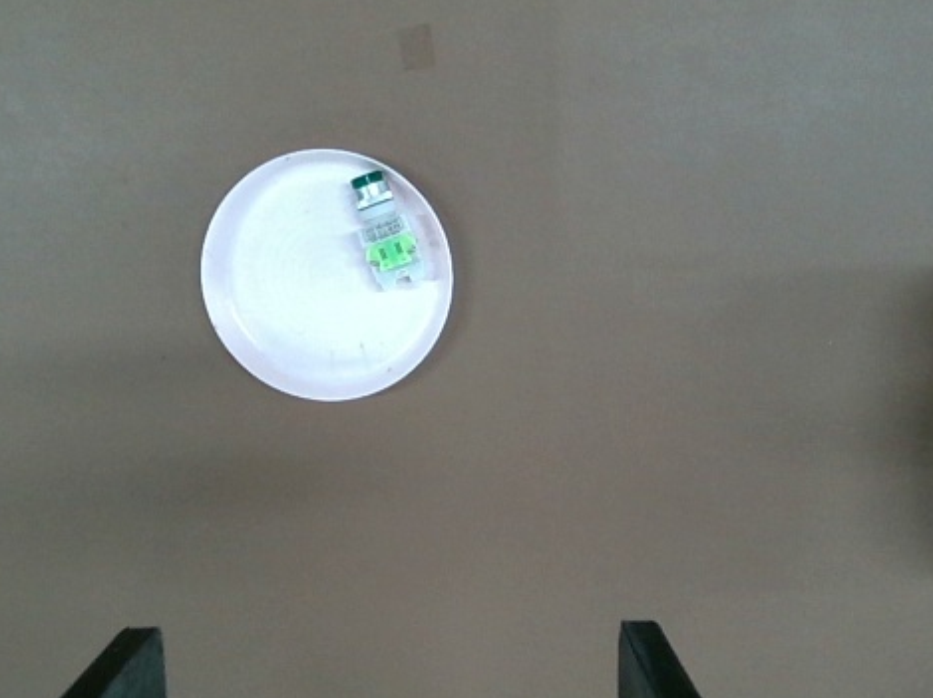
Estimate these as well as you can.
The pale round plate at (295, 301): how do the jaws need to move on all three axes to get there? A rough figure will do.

Left by 10 centimeters / up by 6 centimeters / forward by 43 centimeters.

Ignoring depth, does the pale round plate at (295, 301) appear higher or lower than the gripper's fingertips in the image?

Higher.

